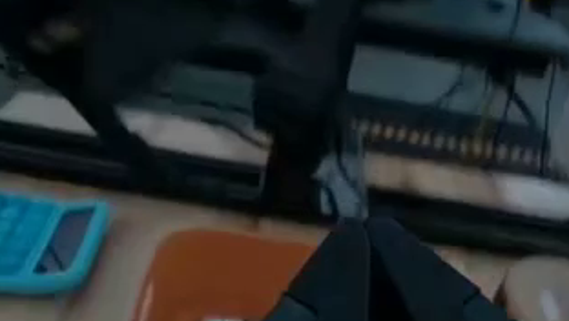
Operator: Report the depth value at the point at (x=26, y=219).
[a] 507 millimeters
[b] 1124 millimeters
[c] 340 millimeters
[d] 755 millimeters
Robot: a
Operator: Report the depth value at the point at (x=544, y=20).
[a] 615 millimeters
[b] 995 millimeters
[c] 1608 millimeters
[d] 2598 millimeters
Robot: b
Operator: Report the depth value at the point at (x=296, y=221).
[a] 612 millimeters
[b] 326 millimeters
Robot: a
